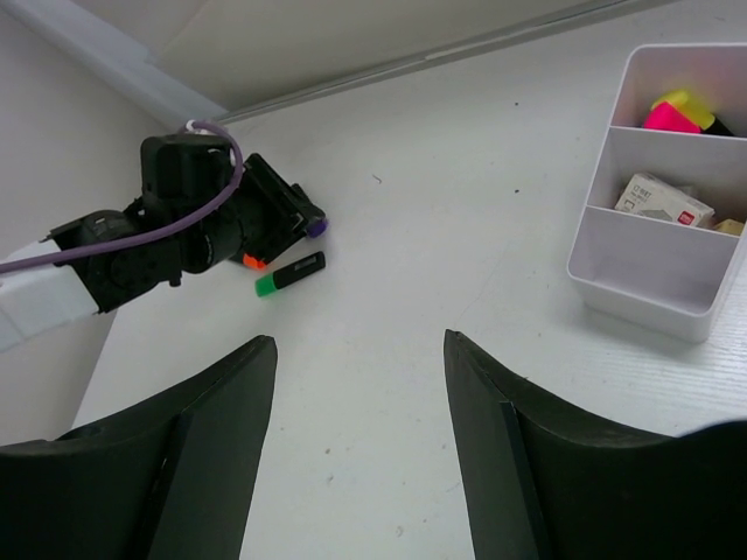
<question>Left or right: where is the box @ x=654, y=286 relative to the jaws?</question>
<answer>Right.</answer>
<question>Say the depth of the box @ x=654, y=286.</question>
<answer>36.1 cm.</answer>
